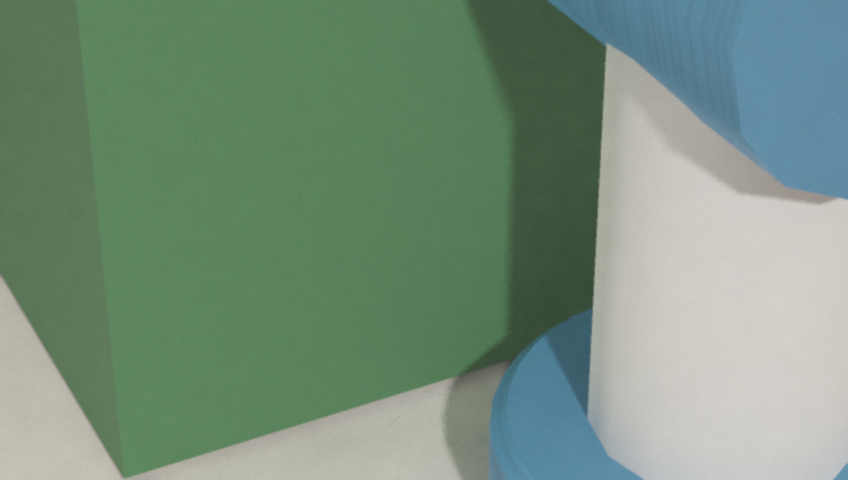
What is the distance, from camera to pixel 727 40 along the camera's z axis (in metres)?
0.409

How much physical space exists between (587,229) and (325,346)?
8.0 cm

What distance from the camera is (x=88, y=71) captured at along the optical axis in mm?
498

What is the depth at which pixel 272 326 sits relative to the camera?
56.1 cm

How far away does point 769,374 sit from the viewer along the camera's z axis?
19.18 inches

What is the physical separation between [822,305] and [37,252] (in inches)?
8.69

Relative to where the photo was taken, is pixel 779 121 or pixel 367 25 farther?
pixel 367 25

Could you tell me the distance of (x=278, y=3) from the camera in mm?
512

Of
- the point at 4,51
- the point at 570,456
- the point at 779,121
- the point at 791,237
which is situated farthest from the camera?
the point at 4,51

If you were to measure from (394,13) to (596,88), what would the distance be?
69 mm

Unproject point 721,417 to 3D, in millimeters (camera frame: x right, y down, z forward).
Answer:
(67, 40, 494)

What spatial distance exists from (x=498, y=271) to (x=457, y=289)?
0.041 feet

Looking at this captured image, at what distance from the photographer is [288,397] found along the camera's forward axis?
576 mm

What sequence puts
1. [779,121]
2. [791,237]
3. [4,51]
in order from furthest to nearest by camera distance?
[4,51]
[791,237]
[779,121]

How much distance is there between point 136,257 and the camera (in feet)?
1.740

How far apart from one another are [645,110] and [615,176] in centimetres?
2.4

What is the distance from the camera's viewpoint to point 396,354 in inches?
23.06

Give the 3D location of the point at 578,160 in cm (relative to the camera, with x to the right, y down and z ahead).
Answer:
(4.1, -2.1, 58.0)

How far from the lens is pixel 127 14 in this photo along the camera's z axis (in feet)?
1.624

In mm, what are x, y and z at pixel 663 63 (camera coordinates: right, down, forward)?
(48, -35, 438)

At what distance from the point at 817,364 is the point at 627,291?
0.045m

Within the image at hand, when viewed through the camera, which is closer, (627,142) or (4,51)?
(627,142)
